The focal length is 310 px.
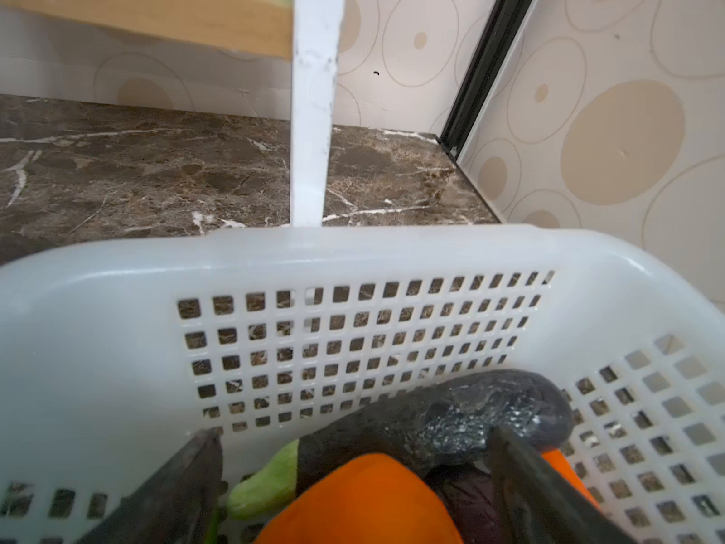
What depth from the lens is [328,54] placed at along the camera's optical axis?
7.7cm

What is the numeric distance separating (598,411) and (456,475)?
8.8 cm

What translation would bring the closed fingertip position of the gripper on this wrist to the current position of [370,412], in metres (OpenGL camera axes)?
(0.007, -0.014, -0.052)

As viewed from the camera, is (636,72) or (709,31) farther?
(636,72)

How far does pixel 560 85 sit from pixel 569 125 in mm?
46

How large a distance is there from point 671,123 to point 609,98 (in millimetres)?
61

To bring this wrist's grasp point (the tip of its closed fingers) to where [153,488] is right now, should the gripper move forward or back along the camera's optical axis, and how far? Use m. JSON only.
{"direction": "back", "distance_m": 0.028}

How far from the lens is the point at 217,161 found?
0.972 ft

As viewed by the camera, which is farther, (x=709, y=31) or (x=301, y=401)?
(x=709, y=31)

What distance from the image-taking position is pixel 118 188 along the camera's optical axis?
24.6 centimetres

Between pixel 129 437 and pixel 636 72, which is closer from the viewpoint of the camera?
pixel 129 437

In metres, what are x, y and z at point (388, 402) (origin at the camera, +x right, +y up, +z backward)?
(0.013, -0.061, -0.152)

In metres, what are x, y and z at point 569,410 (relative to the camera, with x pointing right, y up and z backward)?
(0.102, -0.064, -0.153)

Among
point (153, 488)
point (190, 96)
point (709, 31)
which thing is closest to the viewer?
point (153, 488)

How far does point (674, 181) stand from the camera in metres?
0.26

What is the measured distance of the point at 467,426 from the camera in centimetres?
14.3

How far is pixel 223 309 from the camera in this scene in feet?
0.34

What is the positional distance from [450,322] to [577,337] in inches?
3.01

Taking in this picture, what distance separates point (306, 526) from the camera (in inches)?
3.64

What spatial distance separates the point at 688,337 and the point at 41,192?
0.41 m

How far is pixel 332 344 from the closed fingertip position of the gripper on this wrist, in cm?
4.7

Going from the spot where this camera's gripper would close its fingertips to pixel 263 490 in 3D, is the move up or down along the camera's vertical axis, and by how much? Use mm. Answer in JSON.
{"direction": "down", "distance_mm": 37}

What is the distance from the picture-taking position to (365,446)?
136 mm

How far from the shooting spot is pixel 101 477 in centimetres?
9.2

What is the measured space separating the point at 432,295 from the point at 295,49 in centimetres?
9.7

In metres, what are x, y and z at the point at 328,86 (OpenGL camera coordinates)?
(-0.009, 0.048, -0.083)

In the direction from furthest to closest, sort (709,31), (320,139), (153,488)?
1. (709,31)
2. (320,139)
3. (153,488)
